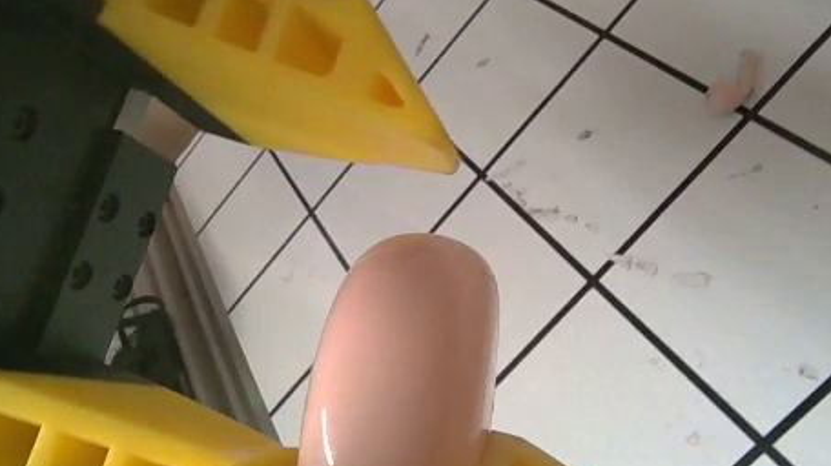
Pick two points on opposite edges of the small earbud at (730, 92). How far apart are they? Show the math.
Actual span ~ 3.2 cm
Edges: (713, 112), (761, 59)
Span in the image = sqrt((761 - 713)**2 + (112 - 59)**2) = 72 px
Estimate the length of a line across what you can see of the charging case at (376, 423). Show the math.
Actual span ~ 2.0 cm
Edges: (305, 411), (483, 443)
Span in the image = sqrt((483 - 305)**2 + (443 - 411)**2) = 181 px
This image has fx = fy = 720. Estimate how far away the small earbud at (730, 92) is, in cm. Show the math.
Depth = focal length * actual span / span in the image = 720 * 3.2 / 72 = 32.0 cm
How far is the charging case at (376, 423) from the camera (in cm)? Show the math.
Depth = focal length * actual span / span in the image = 720 * 2.0 / 181 = 8.0 cm
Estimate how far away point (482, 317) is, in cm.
8.3
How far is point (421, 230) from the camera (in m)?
0.423
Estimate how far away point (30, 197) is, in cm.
13.9
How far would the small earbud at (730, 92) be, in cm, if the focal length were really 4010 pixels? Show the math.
Depth = focal length * actual span / span in the image = 4010 * 3.2 / 72 = 178.2 cm
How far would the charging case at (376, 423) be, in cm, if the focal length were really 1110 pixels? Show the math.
Depth = focal length * actual span / span in the image = 1110 * 2.0 / 181 = 12.3 cm
